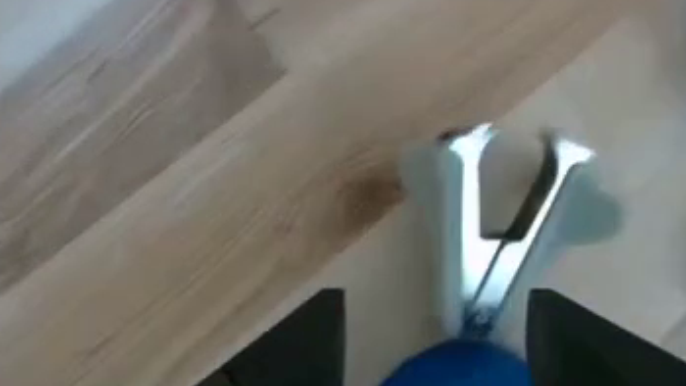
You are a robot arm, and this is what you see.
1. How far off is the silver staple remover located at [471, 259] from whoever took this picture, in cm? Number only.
15.6
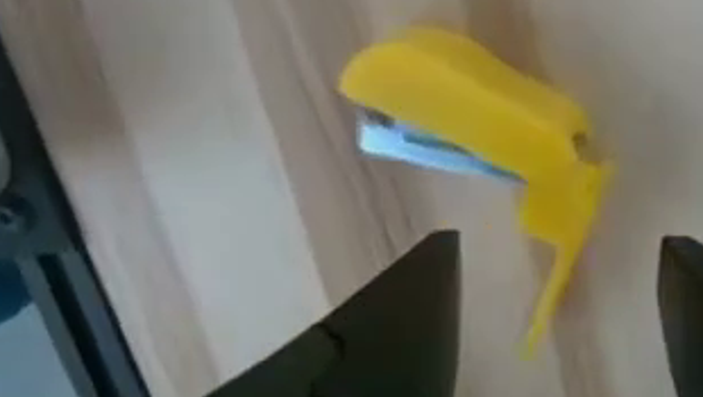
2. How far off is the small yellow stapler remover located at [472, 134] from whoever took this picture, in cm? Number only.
11.1
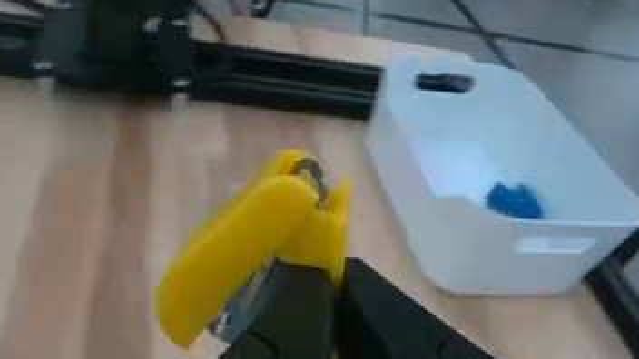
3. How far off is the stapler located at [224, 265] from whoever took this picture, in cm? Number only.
9.7
